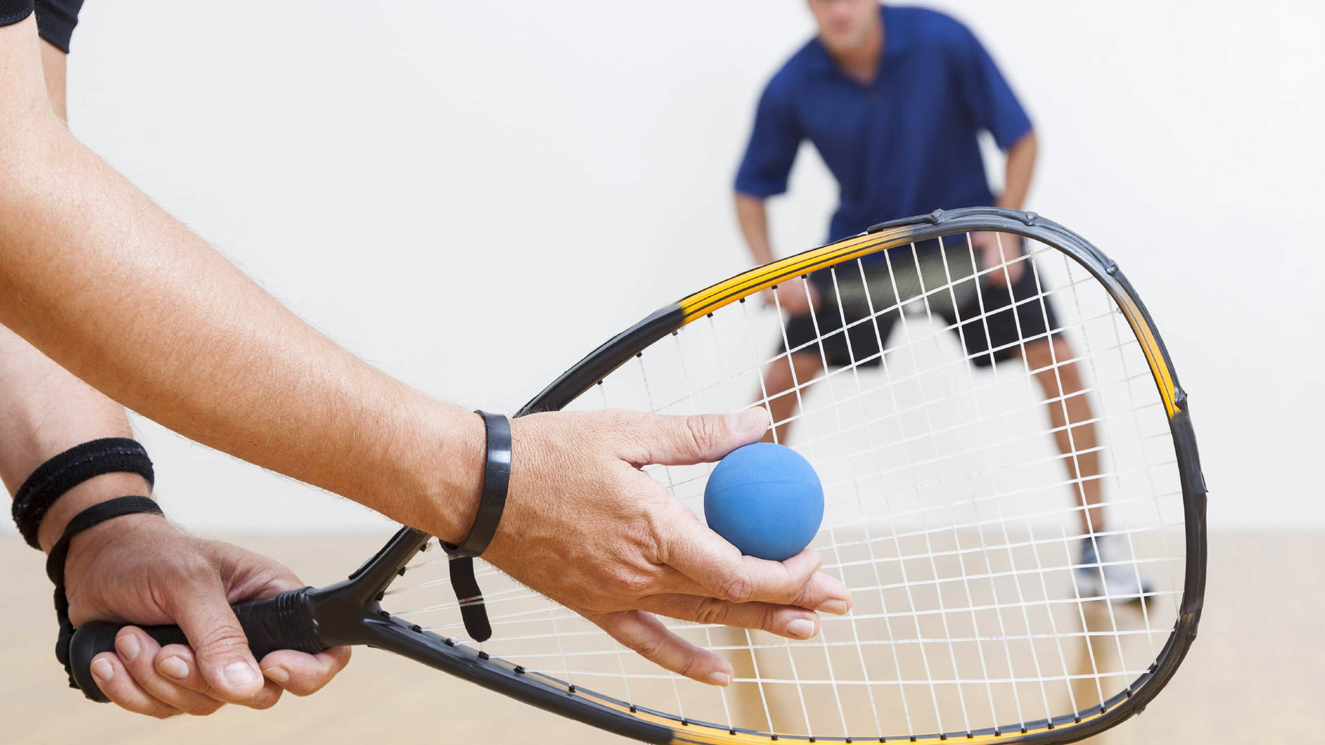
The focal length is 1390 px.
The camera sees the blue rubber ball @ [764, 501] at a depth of 65.8 centimeters.
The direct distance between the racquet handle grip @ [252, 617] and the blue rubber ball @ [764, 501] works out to 26.3 centimeters.
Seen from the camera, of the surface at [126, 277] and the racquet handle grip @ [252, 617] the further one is the racquet handle grip @ [252, 617].
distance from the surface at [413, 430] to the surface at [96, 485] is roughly 22.8 centimeters
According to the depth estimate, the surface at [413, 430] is 58.4 centimeters from the camera.
